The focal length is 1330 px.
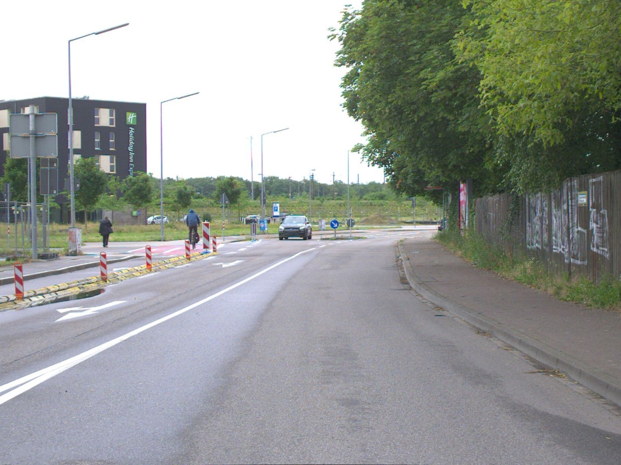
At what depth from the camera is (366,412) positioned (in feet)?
35.6

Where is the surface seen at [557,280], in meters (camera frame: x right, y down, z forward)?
(4.66, 0.91, 25.08)

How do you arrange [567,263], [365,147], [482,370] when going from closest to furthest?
[482,370]
[567,263]
[365,147]

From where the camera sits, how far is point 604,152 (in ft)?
91.8

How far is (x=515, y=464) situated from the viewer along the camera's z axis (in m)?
8.63

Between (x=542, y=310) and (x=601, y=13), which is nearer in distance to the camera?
(x=601, y=13)

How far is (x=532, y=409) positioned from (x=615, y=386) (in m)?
1.05

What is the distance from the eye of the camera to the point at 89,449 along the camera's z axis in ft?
29.5

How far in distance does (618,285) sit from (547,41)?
8.38 m

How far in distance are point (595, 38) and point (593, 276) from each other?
12.2 metres

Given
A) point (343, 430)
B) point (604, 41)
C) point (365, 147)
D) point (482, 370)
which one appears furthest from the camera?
point (365, 147)

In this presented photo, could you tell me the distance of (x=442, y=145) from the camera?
30657mm

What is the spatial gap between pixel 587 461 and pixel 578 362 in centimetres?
483

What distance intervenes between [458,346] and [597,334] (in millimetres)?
1708

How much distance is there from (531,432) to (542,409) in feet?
3.93

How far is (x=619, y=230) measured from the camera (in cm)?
2118

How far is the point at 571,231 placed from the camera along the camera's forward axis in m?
25.2

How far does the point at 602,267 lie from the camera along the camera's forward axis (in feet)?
73.2

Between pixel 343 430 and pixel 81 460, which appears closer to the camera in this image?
pixel 81 460

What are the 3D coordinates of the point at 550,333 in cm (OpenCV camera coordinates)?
(298, 125, 1654)

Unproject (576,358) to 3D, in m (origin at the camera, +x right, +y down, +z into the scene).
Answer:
(2.78, 1.31, 13.91)

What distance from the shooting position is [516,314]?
1948 centimetres

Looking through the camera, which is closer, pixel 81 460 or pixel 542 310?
pixel 81 460
